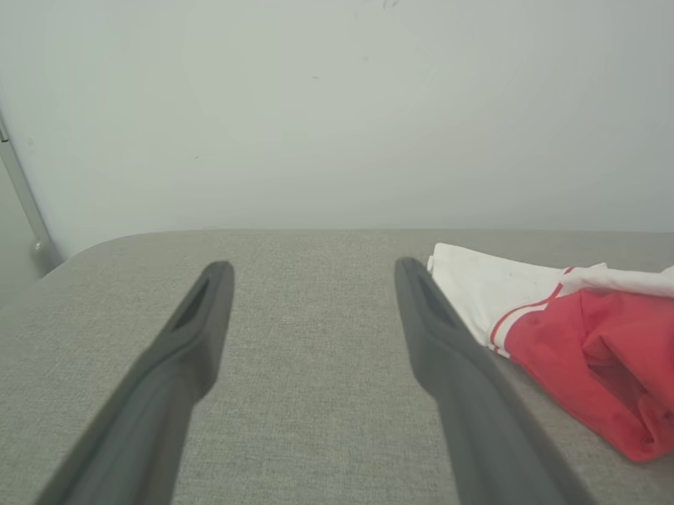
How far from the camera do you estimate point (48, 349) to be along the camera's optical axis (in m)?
0.321

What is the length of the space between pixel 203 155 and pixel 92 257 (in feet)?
0.850

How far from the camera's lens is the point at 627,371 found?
234 millimetres

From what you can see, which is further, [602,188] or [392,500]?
[602,188]

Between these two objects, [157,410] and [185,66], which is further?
[185,66]

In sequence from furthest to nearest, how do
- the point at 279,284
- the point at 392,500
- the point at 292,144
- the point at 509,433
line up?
the point at 292,144
the point at 279,284
the point at 392,500
the point at 509,433

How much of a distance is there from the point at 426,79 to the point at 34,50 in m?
0.604

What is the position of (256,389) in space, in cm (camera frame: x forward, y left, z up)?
(27.1, 5.4, -9.1)

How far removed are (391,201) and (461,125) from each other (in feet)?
0.517

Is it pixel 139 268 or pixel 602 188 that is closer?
pixel 139 268

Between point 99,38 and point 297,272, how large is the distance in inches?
19.73

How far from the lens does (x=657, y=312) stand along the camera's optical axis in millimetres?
232

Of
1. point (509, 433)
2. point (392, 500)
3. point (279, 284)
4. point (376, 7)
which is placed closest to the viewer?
point (509, 433)

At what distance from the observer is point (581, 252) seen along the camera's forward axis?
1.364ft

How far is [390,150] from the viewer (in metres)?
0.623

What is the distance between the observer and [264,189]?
680 mm

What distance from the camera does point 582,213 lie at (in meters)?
0.638

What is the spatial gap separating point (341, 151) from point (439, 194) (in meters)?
0.170

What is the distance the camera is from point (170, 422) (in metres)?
0.069

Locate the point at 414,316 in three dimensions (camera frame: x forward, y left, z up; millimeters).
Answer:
(88, -17, -14)

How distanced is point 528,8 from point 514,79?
8.8cm

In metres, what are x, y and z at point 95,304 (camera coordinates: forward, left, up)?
(0.373, 0.226, -0.048)

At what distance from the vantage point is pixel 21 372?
0.301 meters
